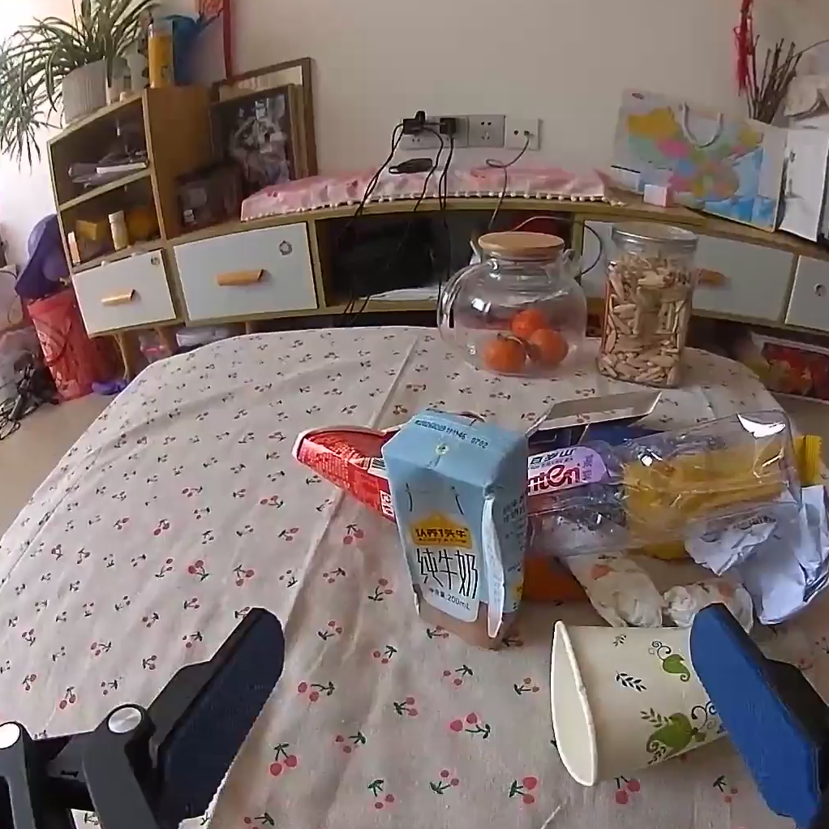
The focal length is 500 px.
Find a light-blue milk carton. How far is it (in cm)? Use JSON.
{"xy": [458, 474], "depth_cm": 18.2}
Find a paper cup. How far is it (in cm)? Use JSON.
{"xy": [629, 704], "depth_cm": 15.2}
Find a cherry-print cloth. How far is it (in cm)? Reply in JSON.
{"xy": [396, 796], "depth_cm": 18.5}
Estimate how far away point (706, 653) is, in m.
0.102
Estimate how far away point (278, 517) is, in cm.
32.4
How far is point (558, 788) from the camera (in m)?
0.188
